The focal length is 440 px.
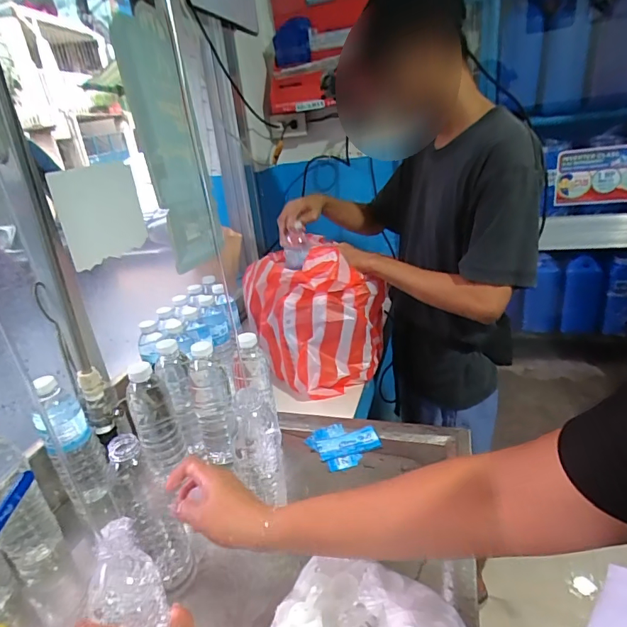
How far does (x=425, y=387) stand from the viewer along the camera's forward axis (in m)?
1.013

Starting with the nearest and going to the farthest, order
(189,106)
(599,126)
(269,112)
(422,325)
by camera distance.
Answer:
1. (422,325)
2. (189,106)
3. (269,112)
4. (599,126)

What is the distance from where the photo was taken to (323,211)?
1031mm

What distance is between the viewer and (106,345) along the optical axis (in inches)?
32.42

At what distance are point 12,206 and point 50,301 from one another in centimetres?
15.8

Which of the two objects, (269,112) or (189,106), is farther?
(269,112)

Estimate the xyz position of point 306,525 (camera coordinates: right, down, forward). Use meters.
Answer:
(-0.007, 0.201, 0.419)

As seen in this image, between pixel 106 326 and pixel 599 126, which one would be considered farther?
pixel 599 126

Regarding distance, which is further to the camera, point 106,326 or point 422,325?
point 422,325

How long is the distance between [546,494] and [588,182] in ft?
4.019

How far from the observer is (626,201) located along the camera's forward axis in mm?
1246

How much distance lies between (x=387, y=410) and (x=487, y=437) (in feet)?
1.206

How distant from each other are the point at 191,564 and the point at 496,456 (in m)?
0.412

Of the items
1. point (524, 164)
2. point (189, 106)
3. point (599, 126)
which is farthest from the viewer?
point (599, 126)

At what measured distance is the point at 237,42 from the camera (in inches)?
54.85

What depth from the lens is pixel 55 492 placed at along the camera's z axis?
67.0 cm

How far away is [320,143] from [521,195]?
2.857ft

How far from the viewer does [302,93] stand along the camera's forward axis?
4.180 feet

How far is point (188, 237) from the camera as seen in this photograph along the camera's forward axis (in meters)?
1.071

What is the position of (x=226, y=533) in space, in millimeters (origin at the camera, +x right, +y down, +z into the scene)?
(-83, 210, 422)

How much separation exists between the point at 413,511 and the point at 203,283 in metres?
0.800

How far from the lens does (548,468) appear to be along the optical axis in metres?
0.329

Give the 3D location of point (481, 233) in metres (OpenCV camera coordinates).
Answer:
(0.290, -0.137, 0.759)
